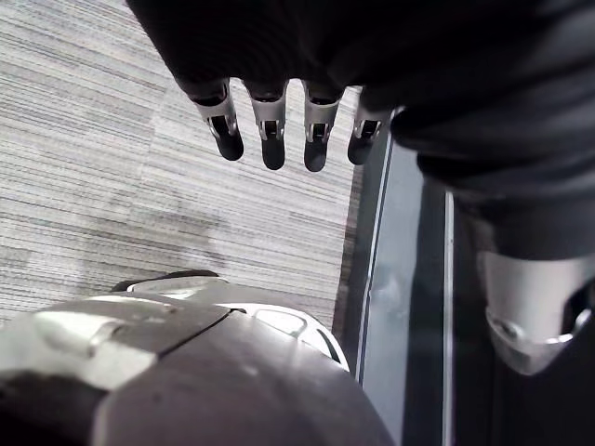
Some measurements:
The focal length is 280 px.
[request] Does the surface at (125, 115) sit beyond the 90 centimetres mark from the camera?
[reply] No
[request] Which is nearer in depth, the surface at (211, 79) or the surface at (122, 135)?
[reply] surface at (211, 79)
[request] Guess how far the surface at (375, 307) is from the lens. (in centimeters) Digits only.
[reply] 53.5
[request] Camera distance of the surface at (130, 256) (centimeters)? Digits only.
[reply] 51.5
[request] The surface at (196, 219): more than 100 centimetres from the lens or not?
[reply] No
